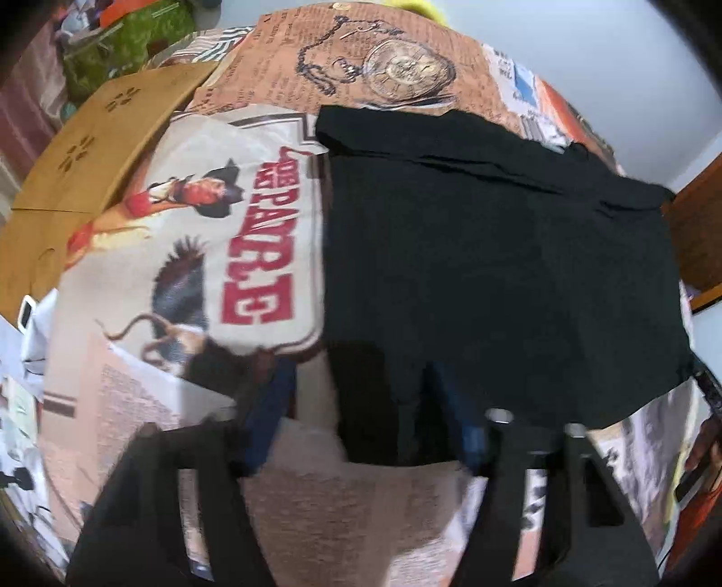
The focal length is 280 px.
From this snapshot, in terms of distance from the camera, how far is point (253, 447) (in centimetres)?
6.6

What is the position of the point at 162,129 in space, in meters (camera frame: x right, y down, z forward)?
(-0.270, -0.220, 0.253)

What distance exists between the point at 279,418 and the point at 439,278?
0.318ft

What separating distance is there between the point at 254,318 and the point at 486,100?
37.3cm

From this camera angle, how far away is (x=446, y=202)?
0.513ft

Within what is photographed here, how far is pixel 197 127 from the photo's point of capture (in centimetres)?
19.1

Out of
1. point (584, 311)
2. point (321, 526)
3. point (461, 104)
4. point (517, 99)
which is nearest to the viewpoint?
point (321, 526)

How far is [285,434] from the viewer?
0.11 meters

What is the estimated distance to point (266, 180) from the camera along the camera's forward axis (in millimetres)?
197

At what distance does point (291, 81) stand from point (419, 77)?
166 millimetres

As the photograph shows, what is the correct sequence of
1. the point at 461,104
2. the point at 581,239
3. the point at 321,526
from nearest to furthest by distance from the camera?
the point at 321,526
the point at 581,239
the point at 461,104

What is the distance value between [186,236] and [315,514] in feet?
0.56

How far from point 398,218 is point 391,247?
20mm

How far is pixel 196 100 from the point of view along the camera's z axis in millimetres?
212

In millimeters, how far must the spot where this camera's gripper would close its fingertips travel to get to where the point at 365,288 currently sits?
37

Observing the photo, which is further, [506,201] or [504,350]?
[506,201]

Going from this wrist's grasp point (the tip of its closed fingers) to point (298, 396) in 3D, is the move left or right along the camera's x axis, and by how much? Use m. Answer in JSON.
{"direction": "left", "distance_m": 0.028}

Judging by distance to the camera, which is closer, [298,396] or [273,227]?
[298,396]

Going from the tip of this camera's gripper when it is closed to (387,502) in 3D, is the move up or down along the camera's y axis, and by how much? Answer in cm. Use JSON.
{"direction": "down", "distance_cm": 6.1}

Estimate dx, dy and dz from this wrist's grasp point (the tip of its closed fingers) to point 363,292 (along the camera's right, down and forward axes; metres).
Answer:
(0.001, -0.035, 0.002)

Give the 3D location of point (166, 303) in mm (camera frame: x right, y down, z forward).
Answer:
(-100, 6, 117)

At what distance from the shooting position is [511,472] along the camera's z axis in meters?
0.05

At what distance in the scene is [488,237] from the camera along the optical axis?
148 mm

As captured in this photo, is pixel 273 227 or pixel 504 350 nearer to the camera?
pixel 504 350

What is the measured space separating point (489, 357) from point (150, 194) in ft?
0.82

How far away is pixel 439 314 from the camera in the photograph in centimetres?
12.7

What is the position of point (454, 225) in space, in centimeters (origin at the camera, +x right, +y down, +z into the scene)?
(5.2, -3.8, 14.9)
